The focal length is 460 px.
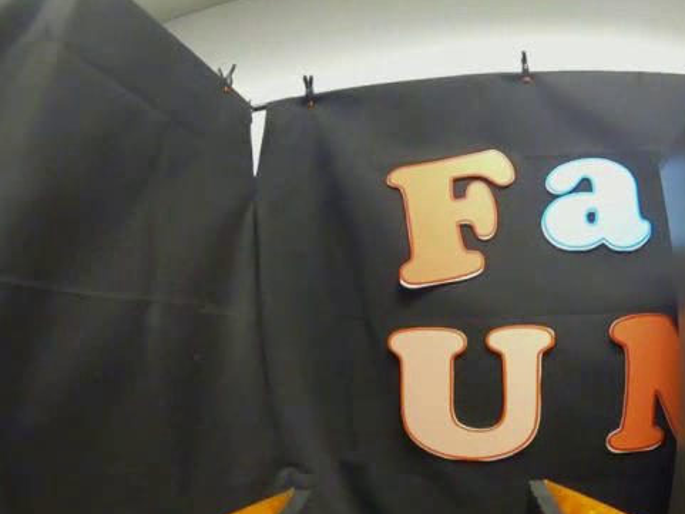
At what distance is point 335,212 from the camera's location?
1.045m

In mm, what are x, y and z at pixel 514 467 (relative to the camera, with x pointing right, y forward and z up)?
(323, 752, -467)

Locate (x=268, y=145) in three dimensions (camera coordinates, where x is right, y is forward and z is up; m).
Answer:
(-0.189, 1.091, 0.311)

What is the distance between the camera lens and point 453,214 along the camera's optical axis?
939mm

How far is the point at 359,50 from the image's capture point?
5.052ft

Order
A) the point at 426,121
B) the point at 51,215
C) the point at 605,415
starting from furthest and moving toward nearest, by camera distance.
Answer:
the point at 426,121
the point at 605,415
the point at 51,215

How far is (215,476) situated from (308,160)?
80.0 centimetres

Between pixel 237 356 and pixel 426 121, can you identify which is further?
pixel 426 121

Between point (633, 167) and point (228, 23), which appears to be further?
point (228, 23)

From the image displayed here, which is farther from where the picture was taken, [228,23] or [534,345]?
[228,23]

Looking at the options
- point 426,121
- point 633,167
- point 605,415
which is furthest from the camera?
point 426,121

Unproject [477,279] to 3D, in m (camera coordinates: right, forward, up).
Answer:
(0.270, 0.882, -0.051)

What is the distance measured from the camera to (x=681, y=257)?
0.586m

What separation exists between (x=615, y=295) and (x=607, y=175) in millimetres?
296

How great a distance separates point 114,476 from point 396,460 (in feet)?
1.909

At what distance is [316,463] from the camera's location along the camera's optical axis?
2.890 ft

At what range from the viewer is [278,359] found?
3.111 ft

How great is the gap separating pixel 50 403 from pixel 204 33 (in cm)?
201.4

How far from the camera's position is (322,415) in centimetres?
92.4

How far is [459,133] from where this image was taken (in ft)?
3.247

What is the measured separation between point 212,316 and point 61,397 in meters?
0.382

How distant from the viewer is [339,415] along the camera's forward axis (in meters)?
0.933

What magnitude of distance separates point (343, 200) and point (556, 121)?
53.0 centimetres
